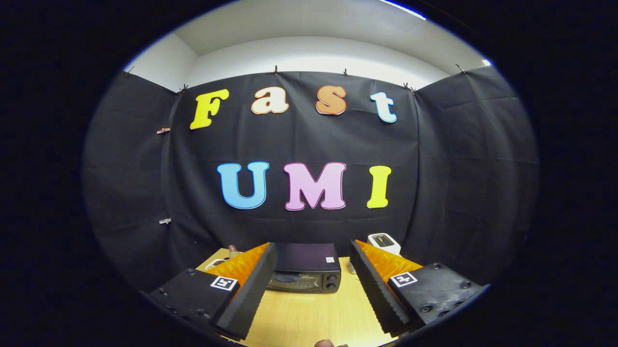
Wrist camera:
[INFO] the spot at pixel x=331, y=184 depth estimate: 82.3 centimeters
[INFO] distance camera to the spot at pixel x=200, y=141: 75.2 centimeters
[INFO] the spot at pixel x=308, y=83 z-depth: 76.8 centimeters
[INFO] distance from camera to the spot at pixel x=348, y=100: 80.2 centimeters
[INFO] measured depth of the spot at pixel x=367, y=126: 82.3 centimeters
